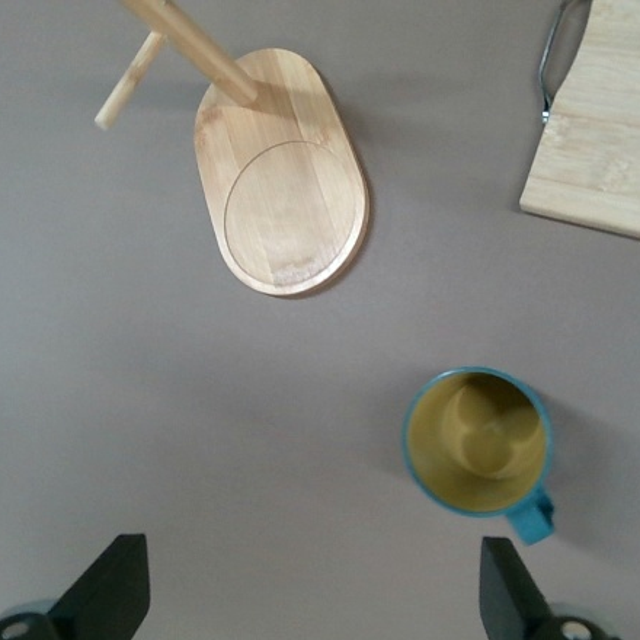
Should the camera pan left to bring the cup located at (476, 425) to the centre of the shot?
no
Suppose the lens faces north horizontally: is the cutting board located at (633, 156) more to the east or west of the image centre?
east
